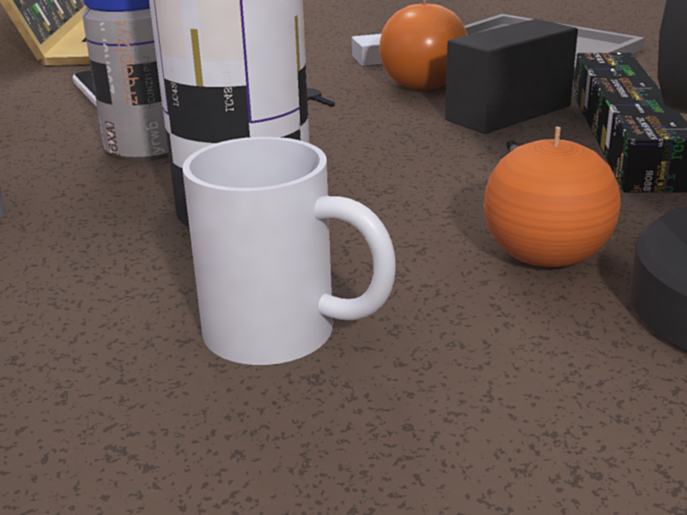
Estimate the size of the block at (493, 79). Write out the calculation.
Actual size ≈ 11.1 cm
Edges: (445, 91), (575, 60)
Size in pixels = √((575 - 445)² + (91 - 60)²) = 134 px
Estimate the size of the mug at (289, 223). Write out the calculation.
Actual size ≈ 10.6 cm
Edges: (279, 137), (305, 354)
Size in pixels = √((305 - 279)² + (354 - 137)²) = 219 px
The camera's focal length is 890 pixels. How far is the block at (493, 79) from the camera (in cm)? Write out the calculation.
Distance from the camera = focal length × actual size / size in pixels = 890 × 11.1 / 134 = 73.7 cm
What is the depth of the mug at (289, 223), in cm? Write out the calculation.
Distance from the camera = focal length × actual size / size in pixels = 890 × 10.6 / 219 = 43.1 cm
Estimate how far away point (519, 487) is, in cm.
34.3
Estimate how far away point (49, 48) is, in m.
0.897
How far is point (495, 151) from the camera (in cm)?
65.3
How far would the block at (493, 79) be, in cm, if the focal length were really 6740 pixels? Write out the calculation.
Distance from the camera = focal length × actual size / size in pixels = 6740 × 11.1 / 134 = 558.3 cm
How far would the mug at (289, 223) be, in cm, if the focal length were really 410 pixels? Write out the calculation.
Distance from the camera = focal length × actual size / size in pixels = 410 × 10.6 / 219 = 19.8 cm
